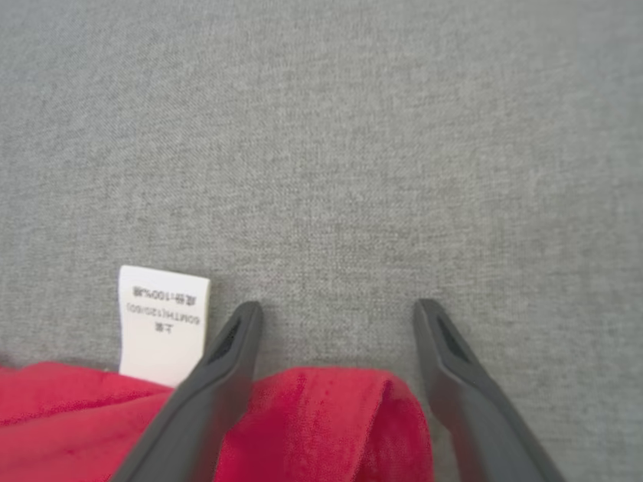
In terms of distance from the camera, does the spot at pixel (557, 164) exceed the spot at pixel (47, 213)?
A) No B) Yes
A
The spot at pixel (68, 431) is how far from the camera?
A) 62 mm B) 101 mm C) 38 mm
B
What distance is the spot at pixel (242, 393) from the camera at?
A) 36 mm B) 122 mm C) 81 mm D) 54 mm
C
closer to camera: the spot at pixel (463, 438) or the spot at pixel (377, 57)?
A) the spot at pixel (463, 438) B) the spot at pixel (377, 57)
A
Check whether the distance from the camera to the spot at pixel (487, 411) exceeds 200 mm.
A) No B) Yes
A
